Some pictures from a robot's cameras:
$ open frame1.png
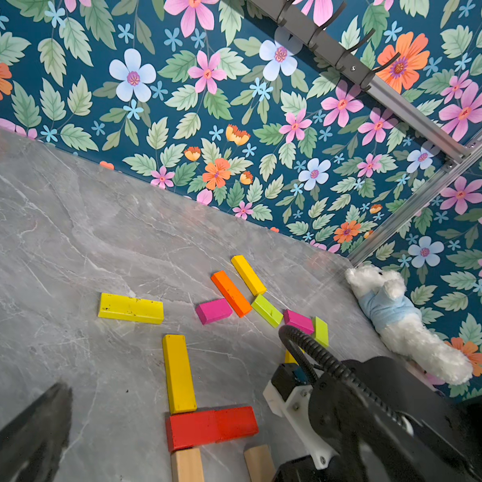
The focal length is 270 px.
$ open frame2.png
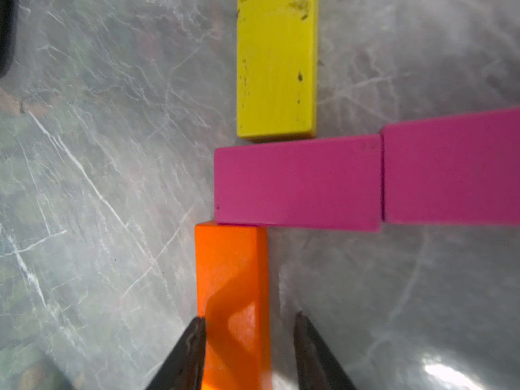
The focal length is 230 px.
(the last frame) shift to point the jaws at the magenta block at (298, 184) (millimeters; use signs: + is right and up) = (17, 61)
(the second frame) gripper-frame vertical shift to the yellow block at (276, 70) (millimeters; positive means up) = 89
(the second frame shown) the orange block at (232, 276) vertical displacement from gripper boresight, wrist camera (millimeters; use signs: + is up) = 29
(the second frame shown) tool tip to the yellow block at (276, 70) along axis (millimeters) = 21
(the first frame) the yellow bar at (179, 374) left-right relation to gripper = left
